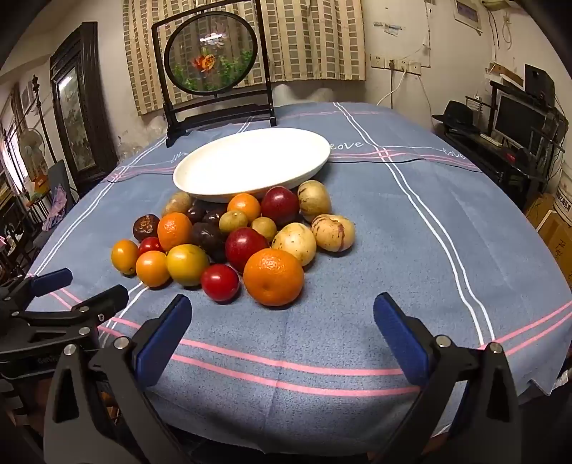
Q: How wide does the hand have to open to take the large orange seen at (272, 276) (cm)?
A: About 4.3 cm.
Q: Which of the large orange seen at (272, 276) or the white plate is the shorter distance from the camera?
A: The large orange.
